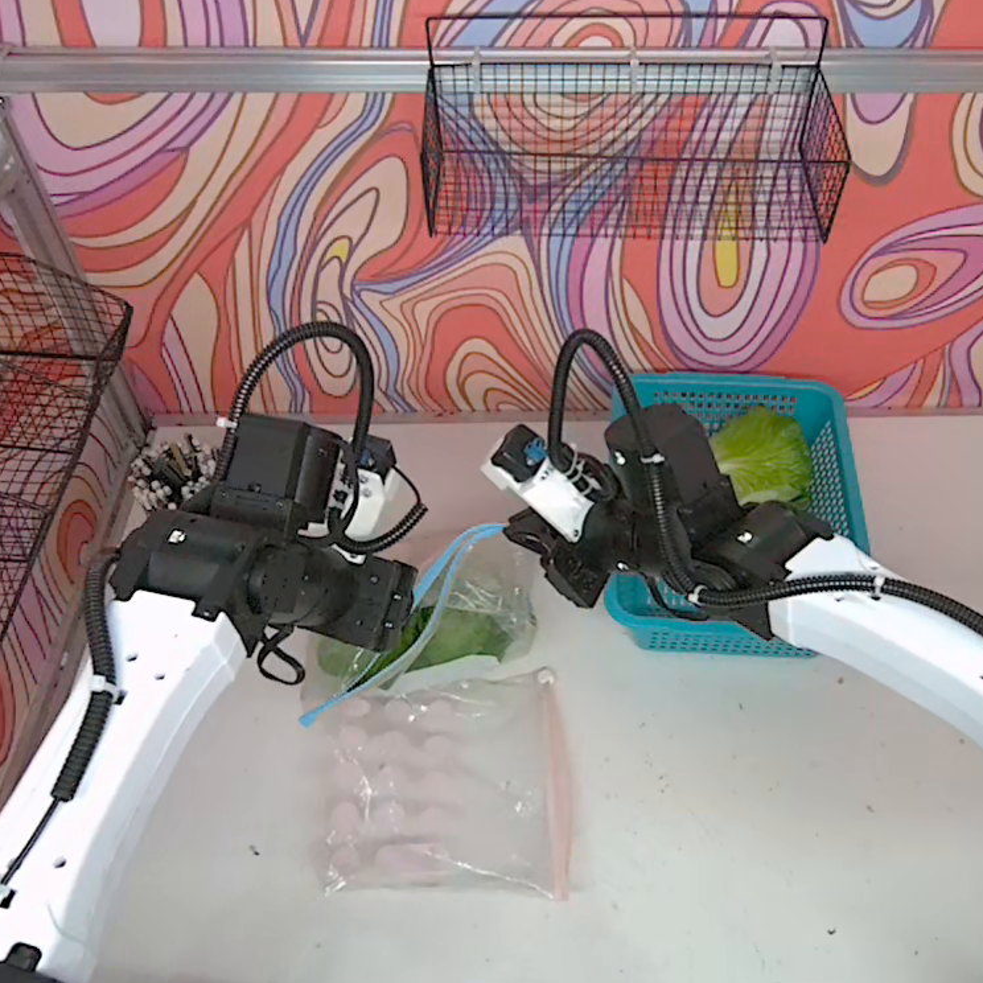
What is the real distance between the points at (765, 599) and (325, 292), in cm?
71.6
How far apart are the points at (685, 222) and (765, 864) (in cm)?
66.9
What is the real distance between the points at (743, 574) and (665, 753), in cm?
38.3
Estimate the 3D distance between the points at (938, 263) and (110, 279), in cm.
94.6
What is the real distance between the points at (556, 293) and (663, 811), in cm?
59.3
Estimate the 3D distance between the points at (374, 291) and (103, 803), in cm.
79.0
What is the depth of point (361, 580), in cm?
68.8
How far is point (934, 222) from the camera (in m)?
1.067
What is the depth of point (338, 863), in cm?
83.3
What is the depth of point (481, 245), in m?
1.084
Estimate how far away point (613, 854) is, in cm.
88.4
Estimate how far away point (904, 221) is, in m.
1.065
